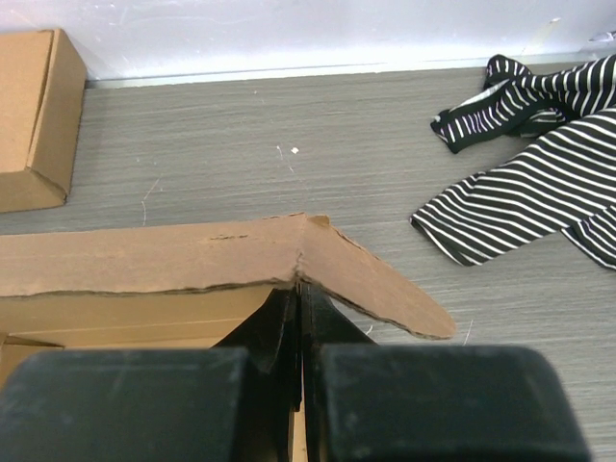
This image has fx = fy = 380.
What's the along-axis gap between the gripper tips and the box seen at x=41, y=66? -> About 12.3 inches, forward only.
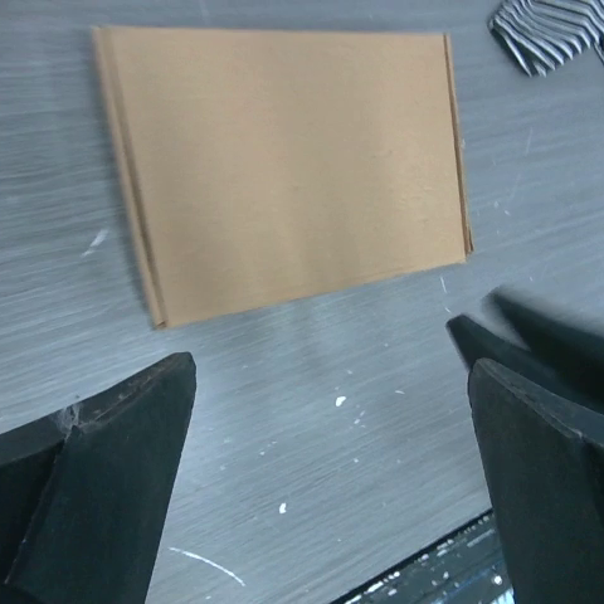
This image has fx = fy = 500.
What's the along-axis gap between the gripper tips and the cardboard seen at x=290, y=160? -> About 8.2 inches, forward only.
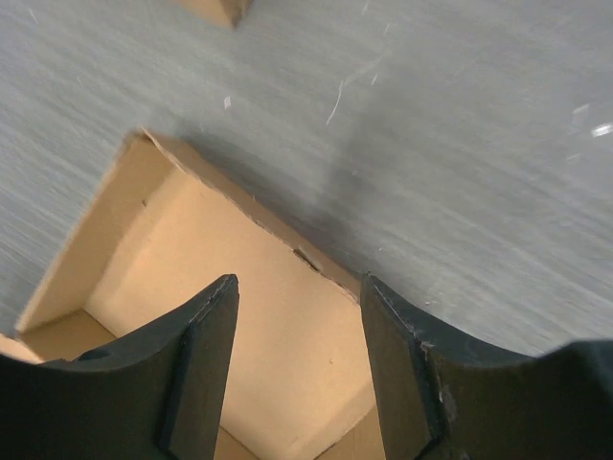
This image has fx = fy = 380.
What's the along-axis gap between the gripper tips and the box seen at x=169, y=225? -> About 5.0 inches, forward only.
